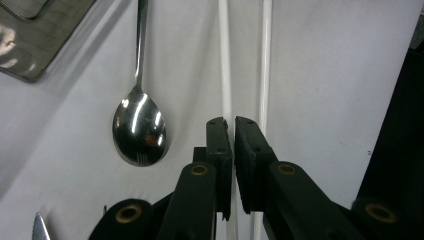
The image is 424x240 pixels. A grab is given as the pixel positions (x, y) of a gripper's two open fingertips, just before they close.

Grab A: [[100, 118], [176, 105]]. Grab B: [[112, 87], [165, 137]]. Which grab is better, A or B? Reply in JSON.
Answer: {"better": "A", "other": "slips"}

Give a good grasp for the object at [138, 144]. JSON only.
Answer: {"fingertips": [[88, 124], [188, 110]]}

